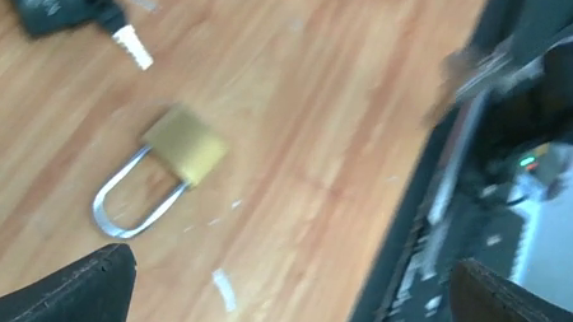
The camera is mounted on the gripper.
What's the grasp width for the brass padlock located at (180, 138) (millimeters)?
It's about 48 mm across.

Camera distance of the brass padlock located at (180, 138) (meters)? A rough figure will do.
Roughly 0.44 m.

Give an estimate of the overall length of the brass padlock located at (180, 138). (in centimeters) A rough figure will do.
It's 11 cm long.

